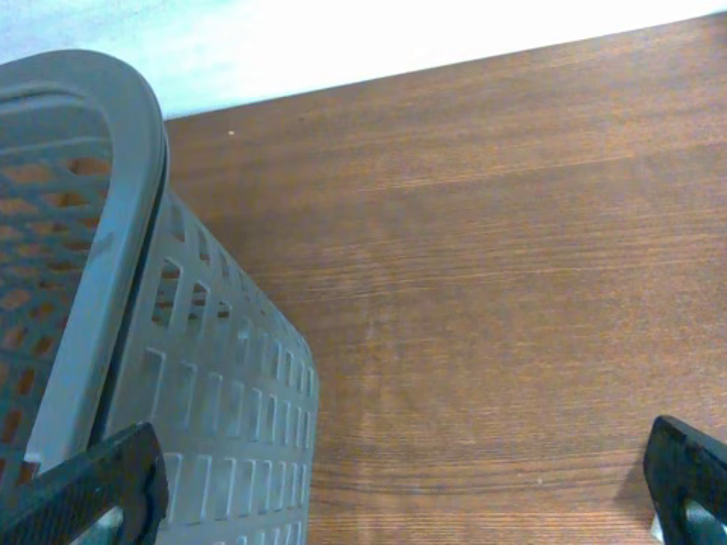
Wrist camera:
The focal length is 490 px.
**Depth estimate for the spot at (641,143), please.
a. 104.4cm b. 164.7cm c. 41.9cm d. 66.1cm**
c. 41.9cm

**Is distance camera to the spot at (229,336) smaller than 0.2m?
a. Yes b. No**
b. No

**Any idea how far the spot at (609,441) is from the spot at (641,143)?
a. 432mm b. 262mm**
b. 262mm

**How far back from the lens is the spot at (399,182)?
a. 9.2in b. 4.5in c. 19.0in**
c. 19.0in

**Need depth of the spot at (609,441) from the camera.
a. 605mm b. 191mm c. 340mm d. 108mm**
c. 340mm

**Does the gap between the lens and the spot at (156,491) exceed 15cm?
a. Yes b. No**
b. No

